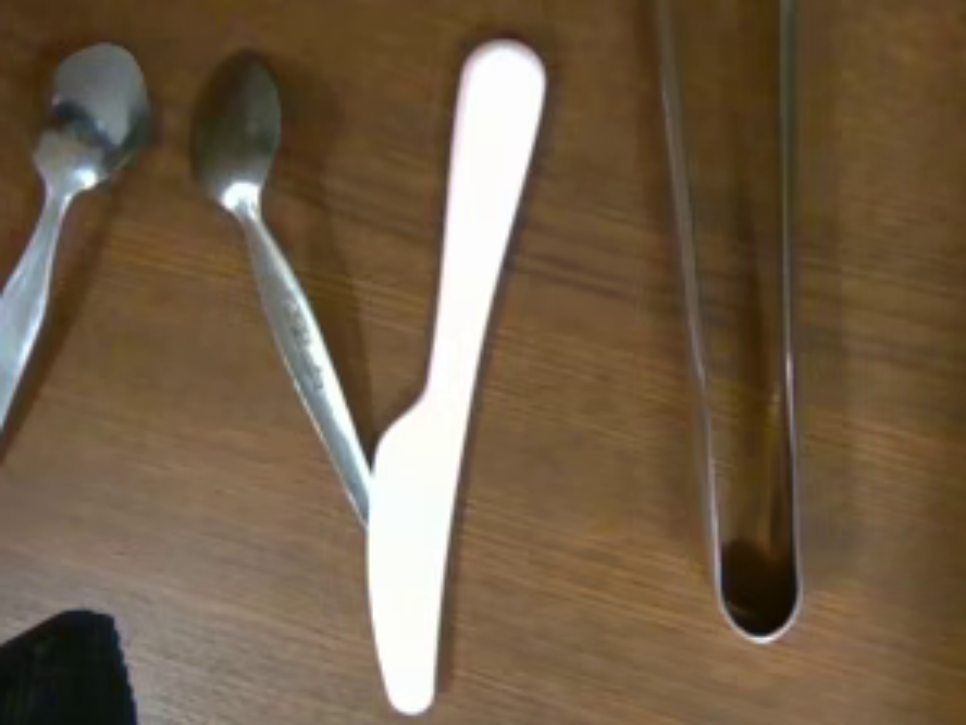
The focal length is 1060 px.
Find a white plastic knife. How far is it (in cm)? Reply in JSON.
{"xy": [419, 455], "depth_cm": 27.7}
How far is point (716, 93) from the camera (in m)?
0.28
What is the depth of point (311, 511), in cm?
28.0
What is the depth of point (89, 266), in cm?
28.6
